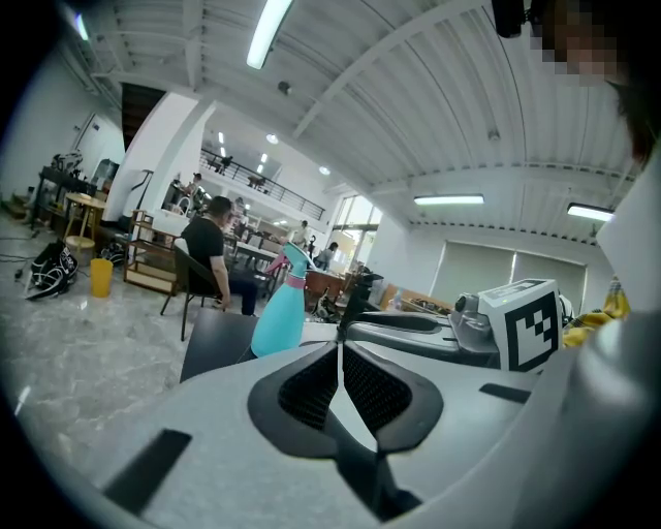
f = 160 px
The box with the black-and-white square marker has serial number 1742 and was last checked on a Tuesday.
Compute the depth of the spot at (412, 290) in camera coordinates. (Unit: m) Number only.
3.99

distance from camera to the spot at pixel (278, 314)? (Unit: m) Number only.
0.24

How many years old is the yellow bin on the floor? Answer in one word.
Unknown

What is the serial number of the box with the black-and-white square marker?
Serial number 1742

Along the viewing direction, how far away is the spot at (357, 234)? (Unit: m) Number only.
5.16

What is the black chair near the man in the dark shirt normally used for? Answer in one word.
Sitting

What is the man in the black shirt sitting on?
He is sitting on a chair.

